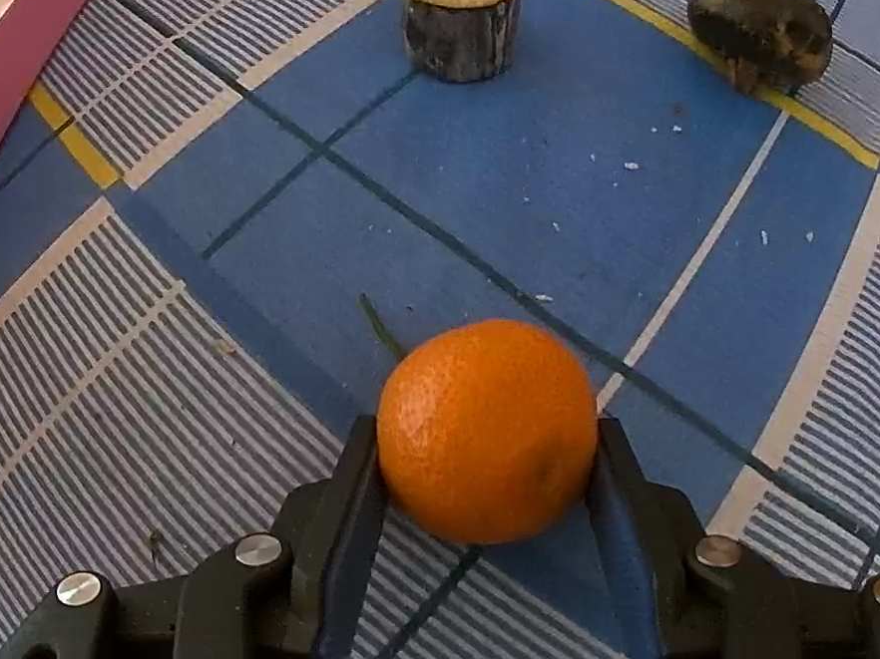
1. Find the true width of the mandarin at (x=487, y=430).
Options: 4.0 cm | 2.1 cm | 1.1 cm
4.0 cm
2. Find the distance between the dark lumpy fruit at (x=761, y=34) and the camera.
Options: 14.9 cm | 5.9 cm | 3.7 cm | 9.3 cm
14.9 cm
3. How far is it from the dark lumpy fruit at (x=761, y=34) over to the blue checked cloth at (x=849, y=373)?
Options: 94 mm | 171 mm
94 mm
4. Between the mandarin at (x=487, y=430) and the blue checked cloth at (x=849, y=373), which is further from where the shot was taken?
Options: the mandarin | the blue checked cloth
the blue checked cloth
